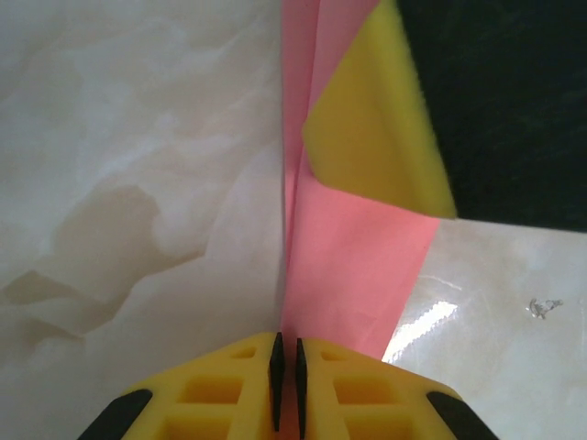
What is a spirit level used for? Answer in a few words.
Checking if surfaces are level
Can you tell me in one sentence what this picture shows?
A close-up from a gripper with yellow and black fingers shows a thin, folded-looking pink strip on a pale, marbled surface, with a yellow and black object at the upper right.
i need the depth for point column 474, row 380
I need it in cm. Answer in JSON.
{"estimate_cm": 10.6}
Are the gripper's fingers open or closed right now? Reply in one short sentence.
The gripper's fingers look closed, or very nearly so.
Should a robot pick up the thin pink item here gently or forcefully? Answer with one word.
Gently
